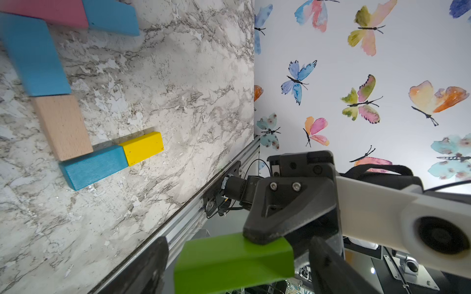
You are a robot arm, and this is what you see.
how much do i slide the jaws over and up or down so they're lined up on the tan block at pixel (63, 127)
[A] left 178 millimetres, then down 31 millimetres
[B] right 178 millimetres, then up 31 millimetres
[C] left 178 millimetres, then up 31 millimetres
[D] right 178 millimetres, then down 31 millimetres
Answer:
C
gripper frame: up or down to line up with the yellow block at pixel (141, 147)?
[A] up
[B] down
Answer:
B
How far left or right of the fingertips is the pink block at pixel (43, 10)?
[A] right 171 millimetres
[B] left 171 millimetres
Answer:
B
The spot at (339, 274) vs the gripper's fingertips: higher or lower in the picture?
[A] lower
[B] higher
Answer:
A
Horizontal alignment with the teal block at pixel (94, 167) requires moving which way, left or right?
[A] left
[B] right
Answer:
A
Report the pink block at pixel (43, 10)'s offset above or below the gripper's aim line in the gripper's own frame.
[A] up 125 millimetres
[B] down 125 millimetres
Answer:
A
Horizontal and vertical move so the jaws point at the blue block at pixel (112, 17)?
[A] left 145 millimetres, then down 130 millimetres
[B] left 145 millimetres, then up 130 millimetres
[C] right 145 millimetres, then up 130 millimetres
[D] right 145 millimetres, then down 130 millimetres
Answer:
B
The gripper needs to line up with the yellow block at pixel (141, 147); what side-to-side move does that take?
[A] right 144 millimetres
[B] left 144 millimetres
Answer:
B
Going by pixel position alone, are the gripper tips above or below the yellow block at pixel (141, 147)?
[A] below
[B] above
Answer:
A
